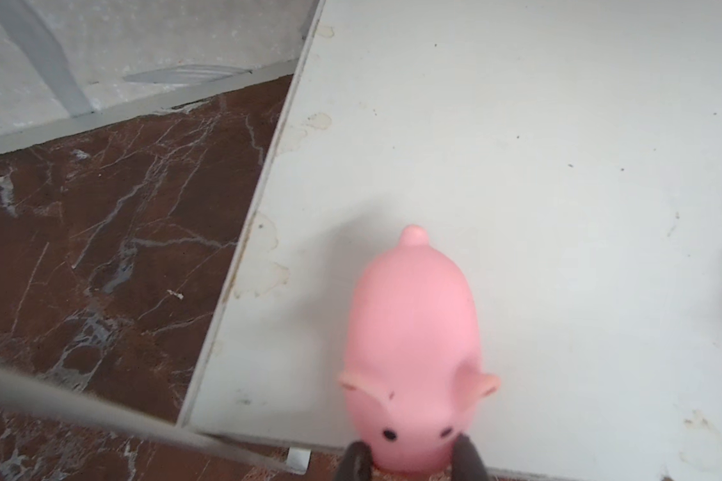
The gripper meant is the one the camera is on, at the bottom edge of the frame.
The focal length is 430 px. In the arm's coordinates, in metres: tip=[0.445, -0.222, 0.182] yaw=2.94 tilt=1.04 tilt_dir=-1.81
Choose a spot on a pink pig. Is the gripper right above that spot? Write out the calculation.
Pink pig: pixel (416, 383)
Going straight down, the gripper lands at: (408, 469)
Gap right in the picture: about 0.001 m
Gap up in the picture: about 0.012 m
Picture right, in the arm's axes = (cos(yaw), sin(yaw)) = (cos(2.94), sin(2.94)) = (-0.980, 0.200)
Picture up, in the arm's axes = (-sin(yaw), cos(yaw)) = (-0.200, -0.980)
Move = gap right * picture right + gap up * picture up = 0.001 * (-0.980, 0.200) + 0.012 * (-0.200, -0.980) = (-0.003, -0.012) m
New position = tip + move = (0.445, -0.222) + (-0.003, -0.012) = (0.442, -0.234) m
Length of the move = sqrt((-0.003)^2 + (-0.012)^2) = 0.012 m
Lined up (within 0.02 m)? 0.012 < 0.02, so yes
